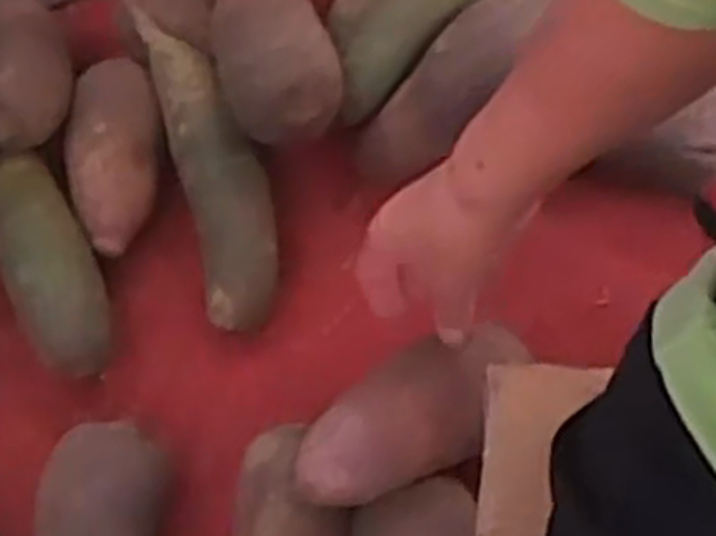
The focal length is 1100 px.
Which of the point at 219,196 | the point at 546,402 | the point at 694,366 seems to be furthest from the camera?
the point at 219,196

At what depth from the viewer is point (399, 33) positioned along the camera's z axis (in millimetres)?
718

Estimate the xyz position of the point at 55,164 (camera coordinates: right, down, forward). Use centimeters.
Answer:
(-20.1, -6.9, 72.3)

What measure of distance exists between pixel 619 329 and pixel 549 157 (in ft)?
1.08

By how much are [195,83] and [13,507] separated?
0.30 metres

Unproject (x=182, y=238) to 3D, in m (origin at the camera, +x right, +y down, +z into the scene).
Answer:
(-0.126, -0.021, 0.786)

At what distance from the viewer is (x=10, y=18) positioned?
733mm

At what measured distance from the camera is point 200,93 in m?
0.70

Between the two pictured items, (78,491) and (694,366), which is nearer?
(694,366)

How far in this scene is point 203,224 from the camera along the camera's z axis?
2.327 feet

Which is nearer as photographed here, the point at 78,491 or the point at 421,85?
the point at 78,491

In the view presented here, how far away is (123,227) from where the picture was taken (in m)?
0.72

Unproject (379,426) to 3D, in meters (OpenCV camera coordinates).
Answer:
(0.012, 0.084, 0.586)

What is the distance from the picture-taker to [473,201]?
1.669ft

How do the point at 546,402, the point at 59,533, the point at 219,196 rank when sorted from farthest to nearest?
the point at 219,196 → the point at 59,533 → the point at 546,402

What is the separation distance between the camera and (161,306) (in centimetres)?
75.6

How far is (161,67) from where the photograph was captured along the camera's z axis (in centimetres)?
72.1

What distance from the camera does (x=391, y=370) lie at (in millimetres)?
627

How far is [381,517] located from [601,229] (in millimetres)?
252

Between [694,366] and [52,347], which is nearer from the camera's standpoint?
[694,366]

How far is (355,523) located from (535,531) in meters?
0.18

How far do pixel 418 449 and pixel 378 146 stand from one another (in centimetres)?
24.5

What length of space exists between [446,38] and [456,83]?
29 mm
